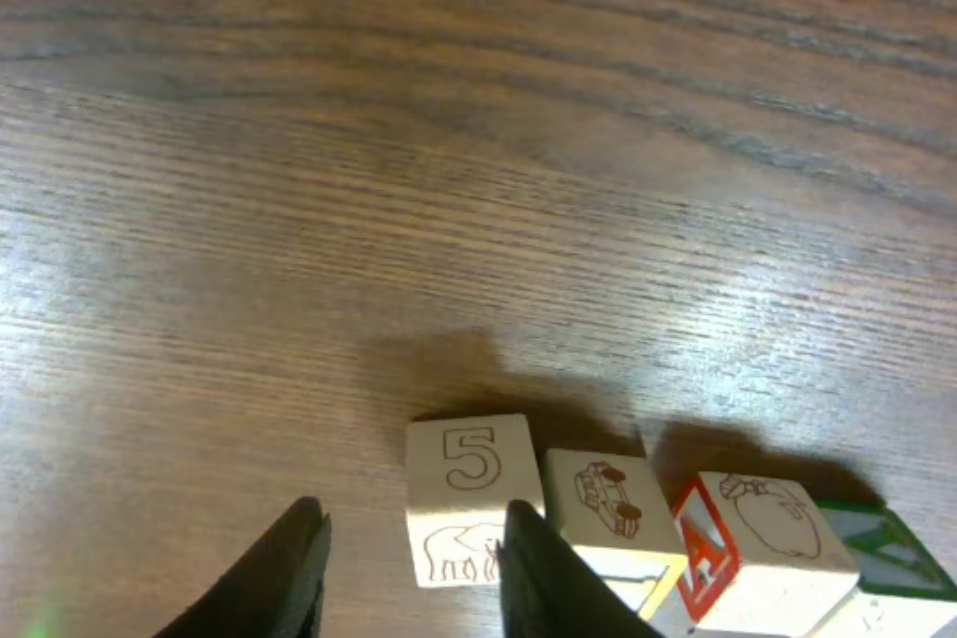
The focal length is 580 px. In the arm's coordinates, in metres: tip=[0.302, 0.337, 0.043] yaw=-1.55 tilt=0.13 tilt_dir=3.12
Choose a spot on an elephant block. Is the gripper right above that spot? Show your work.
Elephant block: pixel (771, 575)
Where the gripper would land: (411, 351)
Gap right in the picture ≈ 0.086 m
Gap up in the picture ≈ -0.043 m
Picture right, in the arm's axes = (cos(yaw), sin(yaw)) = (cos(-1.55), sin(-1.55)) = (0.021, -1.000)
Picture up, in the arm's axes = (-sin(yaw), cos(yaw)) = (1.000, 0.021)
Move = gap right × picture right + gap up × picture up = 0.086 × (0.021, -1.000) + (-0.043) × (1.000, 0.021) = (-0.041, -0.087) m
Target = tip + move = (0.302, 0.337) + (-0.041, -0.087) = (0.261, 0.250) m
Length of the move = √((-0.041)² + (-0.087)²) = 0.096 m
Lined up (within 0.02 m)? 0.096 ≥ 0.02, so no
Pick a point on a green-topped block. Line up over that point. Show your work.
Green-topped block: pixel (904, 601)
Where the gripper would land: (411, 351)
Gap right in the picture ≈ 0.122 m
Gap up in the picture ≈ -0.054 m
Picture right, in the arm's axes = (cos(yaw), sin(yaw)) = (cos(-1.55), sin(-1.55)) = (0.021, -1.000)
Picture up, in the arm's axes = (-sin(yaw), cos(yaw)) = (1.000, 0.021)
Move = gap right × picture right + gap up × picture up = 0.122 × (0.021, -1.000) + (-0.054) × (1.000, 0.021) = (-0.051, -0.123) m
Target = tip + move = (0.302, 0.337) + (-0.051, -0.123) = (0.251, 0.214) m
Length of the move = √((-0.051)² + (-0.123)²) = 0.133 m
Lined up already (within 0.02 m)? 0.133 ≥ 0.02, so no
